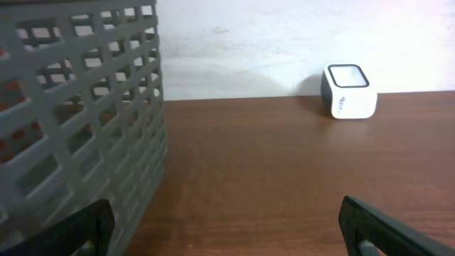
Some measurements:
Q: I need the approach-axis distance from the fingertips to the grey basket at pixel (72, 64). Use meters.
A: Along the gripper's pointing direction, the grey basket lies ahead of the fingertips by 0.073 m.
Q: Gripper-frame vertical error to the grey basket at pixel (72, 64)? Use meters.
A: The gripper's vertical error to the grey basket at pixel (72, 64), expressed in its own frame, is 0.046 m up.
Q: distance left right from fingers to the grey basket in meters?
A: The off-center distance of the grey basket from the gripper centerline is 0.096 m left.
